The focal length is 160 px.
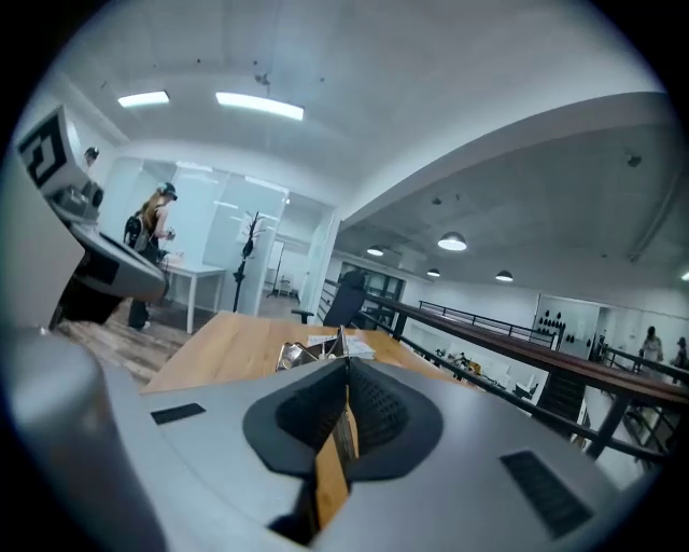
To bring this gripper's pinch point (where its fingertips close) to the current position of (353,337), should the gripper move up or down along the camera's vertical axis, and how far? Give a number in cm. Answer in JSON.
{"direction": "down", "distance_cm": 25.3}

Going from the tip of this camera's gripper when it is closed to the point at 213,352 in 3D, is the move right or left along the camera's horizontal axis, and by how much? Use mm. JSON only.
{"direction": "left", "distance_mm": 429}

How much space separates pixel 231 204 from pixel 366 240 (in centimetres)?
476.1

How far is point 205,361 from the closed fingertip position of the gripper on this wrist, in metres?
0.518

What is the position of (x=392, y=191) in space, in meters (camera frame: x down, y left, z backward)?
(-1.052, -0.527, -1.800)

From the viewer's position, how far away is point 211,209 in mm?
2358

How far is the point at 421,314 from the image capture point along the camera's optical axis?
1.076m

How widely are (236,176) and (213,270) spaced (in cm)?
183.0

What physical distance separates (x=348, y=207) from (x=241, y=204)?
208.1cm

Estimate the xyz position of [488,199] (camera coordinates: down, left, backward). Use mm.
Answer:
(-1593, -2815, -2523)

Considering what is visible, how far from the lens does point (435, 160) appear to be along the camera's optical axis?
1127 mm

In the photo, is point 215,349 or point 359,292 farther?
point 359,292

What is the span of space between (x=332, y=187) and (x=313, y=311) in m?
2.603

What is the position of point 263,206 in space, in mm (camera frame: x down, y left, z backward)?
(-1358, 1598, -2727)

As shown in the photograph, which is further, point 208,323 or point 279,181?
point 279,181

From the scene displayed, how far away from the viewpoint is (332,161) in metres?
3.061

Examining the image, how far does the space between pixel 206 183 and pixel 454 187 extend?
4785mm

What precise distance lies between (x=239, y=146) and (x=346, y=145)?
2.165m

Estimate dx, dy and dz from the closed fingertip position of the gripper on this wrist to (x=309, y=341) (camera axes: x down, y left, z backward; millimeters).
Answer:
(218, 163, -572)

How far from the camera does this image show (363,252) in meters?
6.358

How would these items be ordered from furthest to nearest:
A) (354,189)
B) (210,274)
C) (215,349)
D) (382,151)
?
1. (354,189)
2. (382,151)
3. (210,274)
4. (215,349)

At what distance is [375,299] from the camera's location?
1568mm

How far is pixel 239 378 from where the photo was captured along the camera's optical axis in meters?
0.355

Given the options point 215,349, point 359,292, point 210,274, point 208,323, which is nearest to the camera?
point 215,349

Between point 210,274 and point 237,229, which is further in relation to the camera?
point 237,229

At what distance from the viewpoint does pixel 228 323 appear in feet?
2.114

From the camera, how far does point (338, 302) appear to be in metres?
1.711
